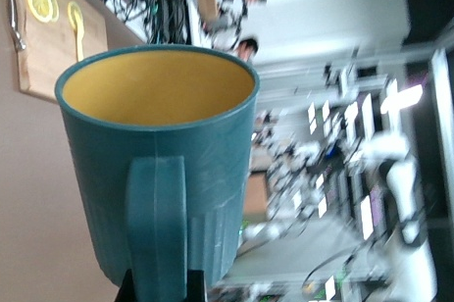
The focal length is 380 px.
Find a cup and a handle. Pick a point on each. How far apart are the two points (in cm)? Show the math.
Cup: at (158, 116), depth ≈ 19.0 cm
Handle: at (156, 184), depth ≈ 11.6 cm
Offset across the image ≈ 2.7 cm
Depth offset = 19.0 - 11.6 = 7.4 cm
Straight-line distance = sqrt(offset across the image^2 + depth offset^2) = sqrt(2.7^2 + 7.4^2) = 7.9 cm
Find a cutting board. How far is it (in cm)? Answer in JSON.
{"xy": [49, 54], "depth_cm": 63.8}
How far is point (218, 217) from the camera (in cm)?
14.5
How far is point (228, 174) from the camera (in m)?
0.14
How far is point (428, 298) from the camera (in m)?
1.03
